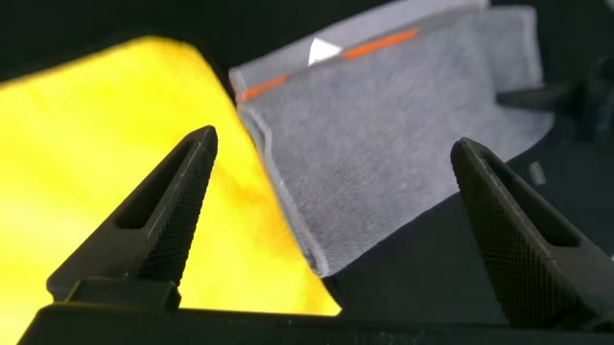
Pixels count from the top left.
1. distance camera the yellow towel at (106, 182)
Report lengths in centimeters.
22.4 centimeters
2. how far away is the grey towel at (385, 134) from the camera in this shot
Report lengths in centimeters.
30.2 centimeters
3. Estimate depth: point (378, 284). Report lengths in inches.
11.8 inches
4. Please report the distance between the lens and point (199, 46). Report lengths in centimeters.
25.3 centimeters
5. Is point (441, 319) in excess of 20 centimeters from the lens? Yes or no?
Yes
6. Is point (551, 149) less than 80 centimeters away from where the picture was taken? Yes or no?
Yes
